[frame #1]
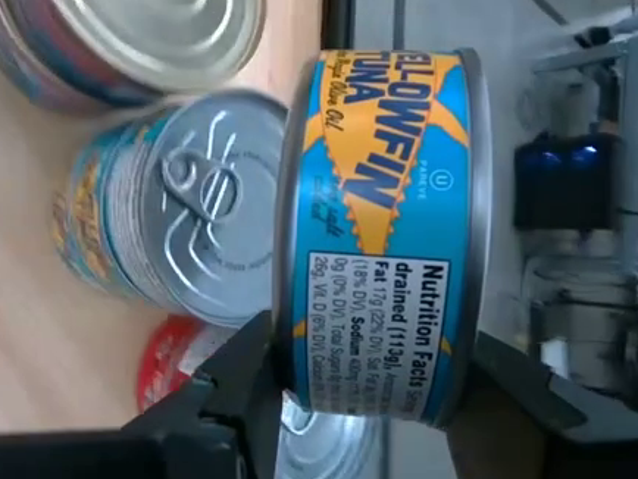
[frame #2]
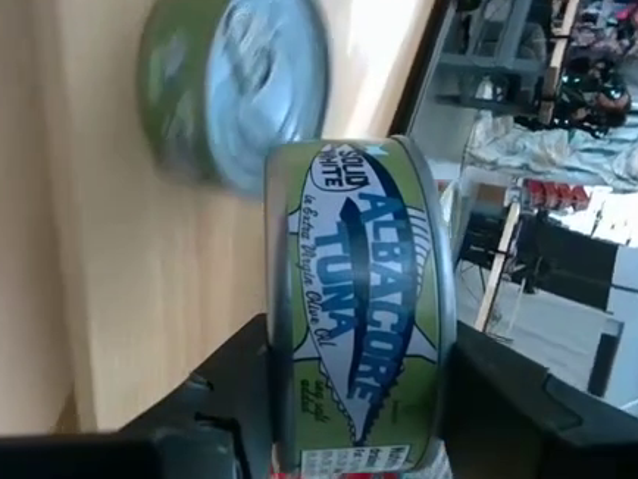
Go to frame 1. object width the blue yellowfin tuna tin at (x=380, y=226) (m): 0.031
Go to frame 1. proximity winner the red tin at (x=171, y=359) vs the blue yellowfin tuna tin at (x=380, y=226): blue yellowfin tuna tin
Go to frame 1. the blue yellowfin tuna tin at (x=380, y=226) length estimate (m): 0.069
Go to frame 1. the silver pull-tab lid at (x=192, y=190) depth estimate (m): 0.157
